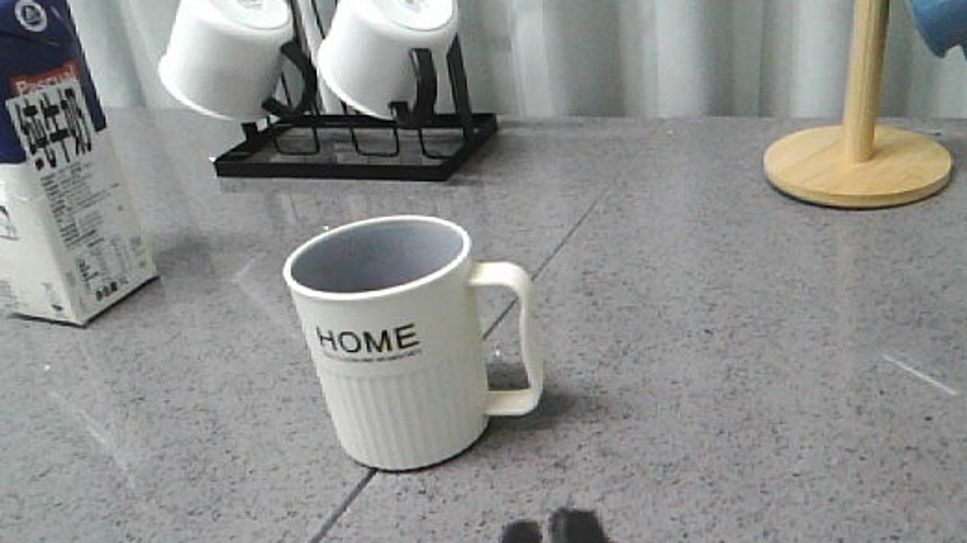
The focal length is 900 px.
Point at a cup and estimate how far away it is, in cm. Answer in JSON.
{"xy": [410, 347], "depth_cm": 36.6}
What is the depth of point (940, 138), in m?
0.667
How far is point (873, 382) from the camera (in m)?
0.420
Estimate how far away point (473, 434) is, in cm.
41.3
